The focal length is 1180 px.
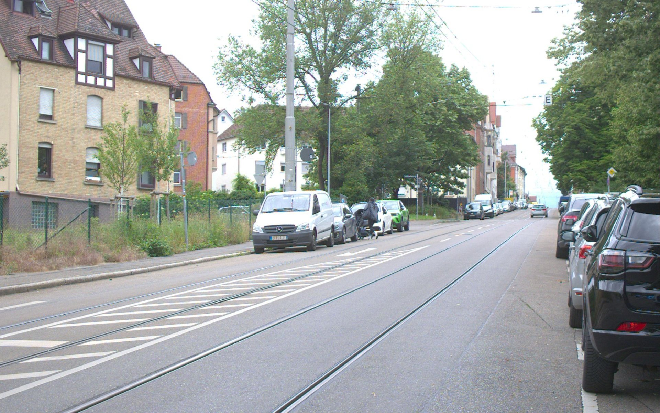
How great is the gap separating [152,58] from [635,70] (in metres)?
47.6

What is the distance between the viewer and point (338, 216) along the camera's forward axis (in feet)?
124

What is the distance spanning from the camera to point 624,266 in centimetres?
880

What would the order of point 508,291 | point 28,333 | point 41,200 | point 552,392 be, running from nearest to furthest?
point 552,392
point 28,333
point 508,291
point 41,200

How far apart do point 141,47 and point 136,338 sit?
60.1 m

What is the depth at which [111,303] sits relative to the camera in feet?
56.2

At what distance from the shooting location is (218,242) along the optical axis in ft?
121

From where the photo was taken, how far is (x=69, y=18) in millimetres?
67986

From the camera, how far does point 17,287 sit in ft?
66.3

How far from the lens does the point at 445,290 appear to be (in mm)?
19332

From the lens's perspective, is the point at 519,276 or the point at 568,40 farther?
the point at 568,40

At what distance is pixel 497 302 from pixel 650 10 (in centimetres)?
991

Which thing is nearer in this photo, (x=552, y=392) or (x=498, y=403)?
(x=498, y=403)

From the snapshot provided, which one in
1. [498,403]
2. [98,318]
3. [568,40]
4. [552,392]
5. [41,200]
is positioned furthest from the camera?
[41,200]

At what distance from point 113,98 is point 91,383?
2327 inches

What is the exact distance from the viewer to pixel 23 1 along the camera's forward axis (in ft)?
215

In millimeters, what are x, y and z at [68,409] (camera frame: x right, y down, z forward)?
(-1873, 1480, 8503)

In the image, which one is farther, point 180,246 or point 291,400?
point 180,246

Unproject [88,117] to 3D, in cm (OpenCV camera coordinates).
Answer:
(-1336, -472, 6571)

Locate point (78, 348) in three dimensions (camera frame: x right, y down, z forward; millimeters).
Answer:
(-2523, 1471, 11942)

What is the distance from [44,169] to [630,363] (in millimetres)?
57452

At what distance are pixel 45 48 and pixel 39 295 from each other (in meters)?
46.5

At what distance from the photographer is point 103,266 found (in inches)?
1055
